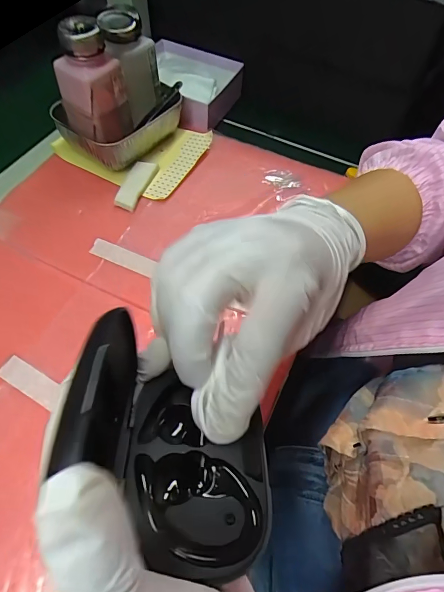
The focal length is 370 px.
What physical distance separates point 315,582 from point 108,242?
33.9 centimetres

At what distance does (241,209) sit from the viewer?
40.9cm

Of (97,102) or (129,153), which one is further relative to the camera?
(129,153)

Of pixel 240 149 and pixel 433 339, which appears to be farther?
pixel 240 149

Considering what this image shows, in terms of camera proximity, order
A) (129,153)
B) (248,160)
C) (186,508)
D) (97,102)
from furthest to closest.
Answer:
(248,160) → (129,153) → (97,102) → (186,508)

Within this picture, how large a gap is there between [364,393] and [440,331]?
0.09m

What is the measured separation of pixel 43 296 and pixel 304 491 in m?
0.29

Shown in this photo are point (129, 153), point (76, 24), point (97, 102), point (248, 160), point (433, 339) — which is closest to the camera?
point (433, 339)

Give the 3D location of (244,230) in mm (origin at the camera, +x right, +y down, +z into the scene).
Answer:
(10, -28, 159)

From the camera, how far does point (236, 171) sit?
42.9 centimetres

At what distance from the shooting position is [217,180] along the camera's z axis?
1.373 ft

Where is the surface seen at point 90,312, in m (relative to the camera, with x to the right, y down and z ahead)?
(-0.117, 0.015, 0.325)

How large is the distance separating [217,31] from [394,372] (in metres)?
0.46

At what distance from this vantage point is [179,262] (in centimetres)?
16.4

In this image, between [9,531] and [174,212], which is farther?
[174,212]

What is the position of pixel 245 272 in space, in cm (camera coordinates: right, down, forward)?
(1.0, -1.0, 15.0)

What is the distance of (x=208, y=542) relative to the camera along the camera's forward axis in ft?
0.42

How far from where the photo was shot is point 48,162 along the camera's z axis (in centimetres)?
41.7

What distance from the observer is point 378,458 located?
0.621 ft

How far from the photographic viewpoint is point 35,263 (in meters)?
0.35

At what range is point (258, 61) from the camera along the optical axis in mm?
431

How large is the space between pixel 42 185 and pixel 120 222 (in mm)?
97

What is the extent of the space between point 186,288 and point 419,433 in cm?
13.9
